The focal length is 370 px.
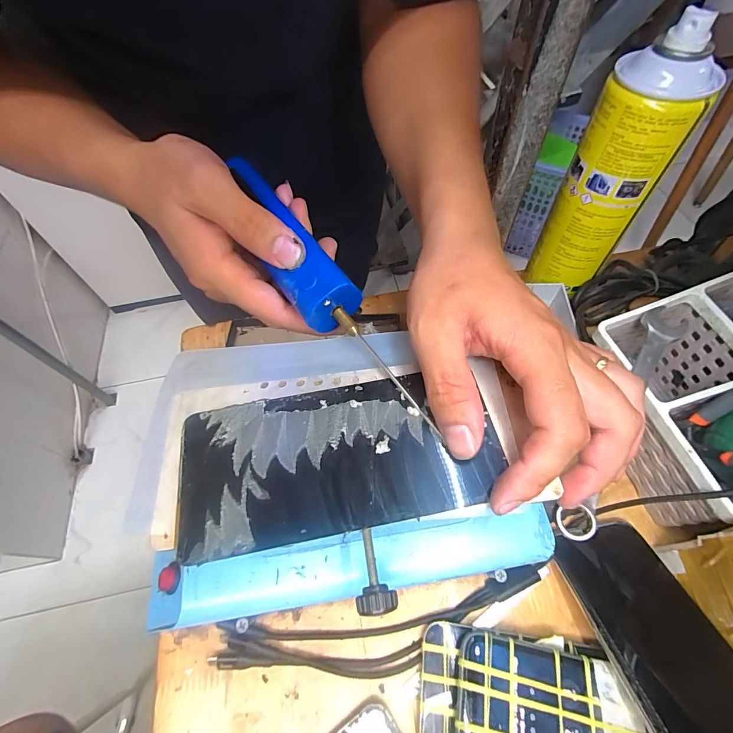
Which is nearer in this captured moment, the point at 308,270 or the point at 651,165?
the point at 308,270

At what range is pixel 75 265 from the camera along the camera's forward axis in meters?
1.069

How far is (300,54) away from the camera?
299 millimetres

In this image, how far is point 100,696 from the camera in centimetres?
74.8

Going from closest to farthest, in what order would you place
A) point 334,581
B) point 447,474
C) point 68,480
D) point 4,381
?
point 447,474 < point 334,581 < point 4,381 < point 68,480

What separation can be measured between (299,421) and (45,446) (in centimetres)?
108.3

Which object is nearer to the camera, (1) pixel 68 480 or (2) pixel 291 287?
(2) pixel 291 287

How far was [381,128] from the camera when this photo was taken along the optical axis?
289mm

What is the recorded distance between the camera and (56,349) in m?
0.957

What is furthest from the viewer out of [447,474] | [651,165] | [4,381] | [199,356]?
[4,381]

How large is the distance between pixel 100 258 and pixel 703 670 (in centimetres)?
149.2

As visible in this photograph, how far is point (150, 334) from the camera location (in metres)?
1.233

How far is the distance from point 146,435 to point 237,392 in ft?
3.420

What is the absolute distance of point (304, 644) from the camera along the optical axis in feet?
0.834

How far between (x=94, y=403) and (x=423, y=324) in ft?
4.042

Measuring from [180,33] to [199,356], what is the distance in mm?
240

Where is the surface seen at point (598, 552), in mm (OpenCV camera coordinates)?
(189, 152, 305)

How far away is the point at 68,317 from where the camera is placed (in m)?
1.057

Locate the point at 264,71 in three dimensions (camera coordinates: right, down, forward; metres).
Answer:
(-0.085, -0.246, 0.313)

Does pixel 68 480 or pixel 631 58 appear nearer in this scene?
pixel 631 58

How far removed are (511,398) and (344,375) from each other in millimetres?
90

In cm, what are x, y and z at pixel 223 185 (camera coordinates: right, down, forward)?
(-7.5, -9.5, 19.7)

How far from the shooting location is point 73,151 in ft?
0.766
